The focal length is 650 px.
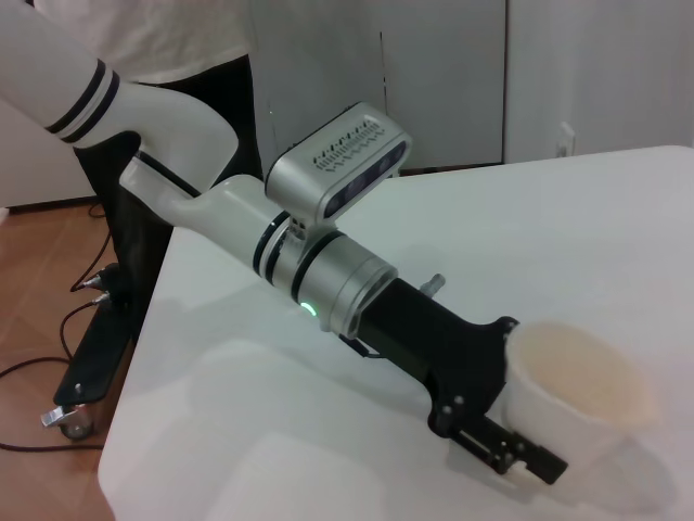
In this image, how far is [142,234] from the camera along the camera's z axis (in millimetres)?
1348

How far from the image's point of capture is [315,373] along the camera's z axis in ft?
1.67

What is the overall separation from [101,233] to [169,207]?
6.757 feet

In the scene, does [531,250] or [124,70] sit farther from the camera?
[124,70]

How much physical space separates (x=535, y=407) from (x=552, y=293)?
0.24 meters

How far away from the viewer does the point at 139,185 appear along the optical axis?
0.45 meters

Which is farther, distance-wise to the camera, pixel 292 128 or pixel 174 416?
pixel 292 128

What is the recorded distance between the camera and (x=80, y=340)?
6.083 ft

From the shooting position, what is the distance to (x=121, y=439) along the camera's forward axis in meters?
0.47

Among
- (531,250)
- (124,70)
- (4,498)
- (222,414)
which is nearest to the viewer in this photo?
(222,414)

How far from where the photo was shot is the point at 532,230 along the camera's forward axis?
65.7 cm

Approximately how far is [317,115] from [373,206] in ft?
3.78

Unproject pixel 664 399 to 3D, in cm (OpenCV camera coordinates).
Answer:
(21.6, 9.6, 46.3)

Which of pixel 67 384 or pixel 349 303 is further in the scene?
pixel 67 384

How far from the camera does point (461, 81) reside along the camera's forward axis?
5.771 feet

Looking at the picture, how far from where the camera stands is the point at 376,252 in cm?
64.4

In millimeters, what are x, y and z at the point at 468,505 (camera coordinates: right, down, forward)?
(70, 148, 404)

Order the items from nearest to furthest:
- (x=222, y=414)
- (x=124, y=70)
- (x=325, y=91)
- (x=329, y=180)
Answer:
(x=329, y=180)
(x=222, y=414)
(x=124, y=70)
(x=325, y=91)

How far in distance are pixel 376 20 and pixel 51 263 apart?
1.35 meters

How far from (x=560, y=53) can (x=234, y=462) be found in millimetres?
1183

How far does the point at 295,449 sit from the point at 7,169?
93.47 inches

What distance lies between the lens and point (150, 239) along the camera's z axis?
1352mm

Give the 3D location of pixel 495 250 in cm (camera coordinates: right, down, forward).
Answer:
(13.5, -1.2, 63.2)
